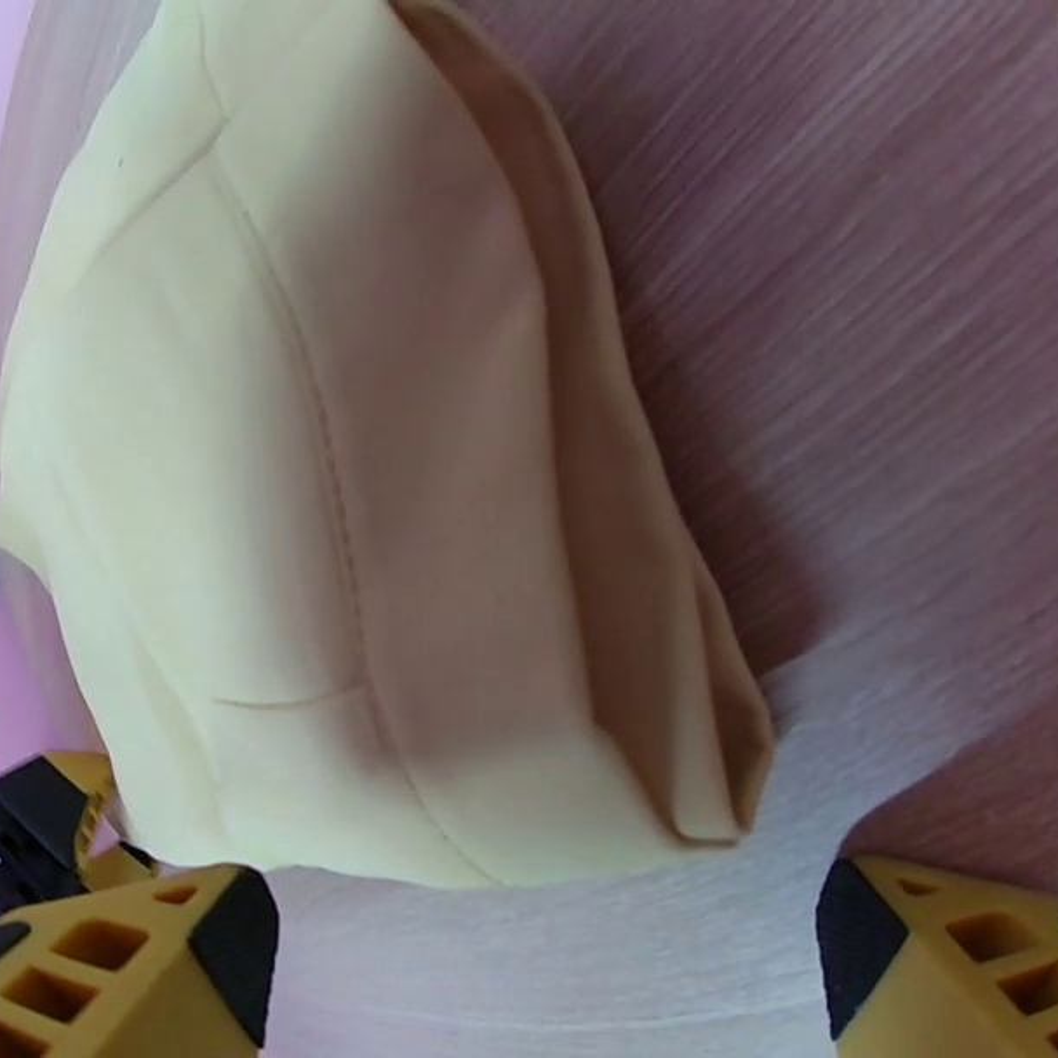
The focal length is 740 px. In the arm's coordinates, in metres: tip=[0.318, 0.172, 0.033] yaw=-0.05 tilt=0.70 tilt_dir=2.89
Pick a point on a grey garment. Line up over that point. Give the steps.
Grey garment: pixel (907, 234)
Spot straight below the gripper: (578, 894)
Error right in the picture ~ 0.027 m
Error up in the picture ~ 0.084 m
Picture right, in the arm's axes = (cos(yaw), sin(yaw)) = (cos(-0.05), sin(-0.05)) = (0.999, -0.050)
Picture up, in the arm's axes = (-sin(yaw), cos(yaw)) = (0.050, 0.999)
Move = error right * picture right + error up * picture up = 0.027 * (0.999, -0.050) + 0.084 * (0.050, 0.999) = (0.031, 0.083) m
New position = tip + move = (0.318, 0.172) + (0.031, 0.083) = (0.349, 0.255) m
Length of the move = sqrt(0.031**2 + 0.083**2) = 0.089 m
Lined up before moving (within 0.02 m)? 0.089 >= 0.02, so no
